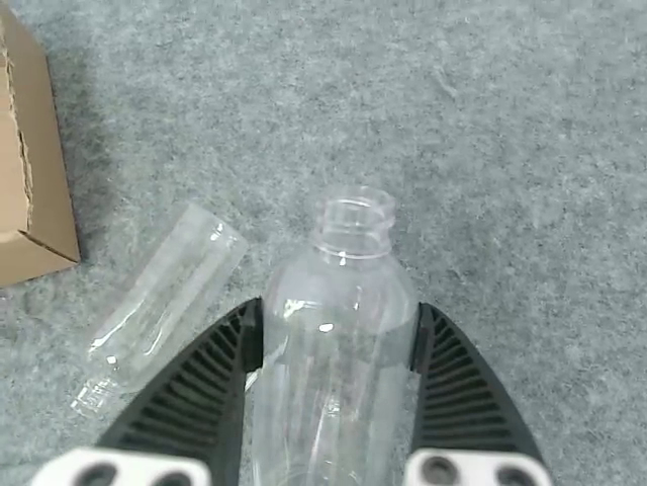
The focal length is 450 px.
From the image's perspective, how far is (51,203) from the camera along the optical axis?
9.47 inches

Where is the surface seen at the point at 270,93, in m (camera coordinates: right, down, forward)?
(-0.040, -0.097, 0.295)

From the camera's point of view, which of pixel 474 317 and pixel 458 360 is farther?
pixel 474 317

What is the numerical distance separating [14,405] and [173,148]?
16.7 cm

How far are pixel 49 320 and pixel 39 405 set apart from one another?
0.045 metres

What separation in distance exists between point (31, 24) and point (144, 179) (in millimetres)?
155

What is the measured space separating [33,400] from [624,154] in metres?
0.361

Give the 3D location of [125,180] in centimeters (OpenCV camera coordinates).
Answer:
(-12.6, -3.8, 27.9)

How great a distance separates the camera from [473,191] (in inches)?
10.60

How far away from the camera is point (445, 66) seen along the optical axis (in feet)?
0.972

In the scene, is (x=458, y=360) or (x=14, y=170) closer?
(x=458, y=360)

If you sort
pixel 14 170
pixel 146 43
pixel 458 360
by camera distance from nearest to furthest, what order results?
pixel 458 360 < pixel 14 170 < pixel 146 43

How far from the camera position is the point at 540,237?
0.260m

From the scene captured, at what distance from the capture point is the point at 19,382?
9.63 inches

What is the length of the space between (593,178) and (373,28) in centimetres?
16.9

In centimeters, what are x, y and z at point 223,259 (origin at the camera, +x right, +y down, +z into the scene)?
(-6.2, 0.9, 26.1)

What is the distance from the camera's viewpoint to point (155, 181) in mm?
278

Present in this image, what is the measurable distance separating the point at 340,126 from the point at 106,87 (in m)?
0.156

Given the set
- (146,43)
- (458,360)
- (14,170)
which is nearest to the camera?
(458,360)

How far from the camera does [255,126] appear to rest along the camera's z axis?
0.944 feet

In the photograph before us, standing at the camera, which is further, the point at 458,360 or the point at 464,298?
the point at 464,298

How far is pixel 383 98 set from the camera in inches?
11.43

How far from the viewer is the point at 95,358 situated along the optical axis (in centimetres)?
24.7
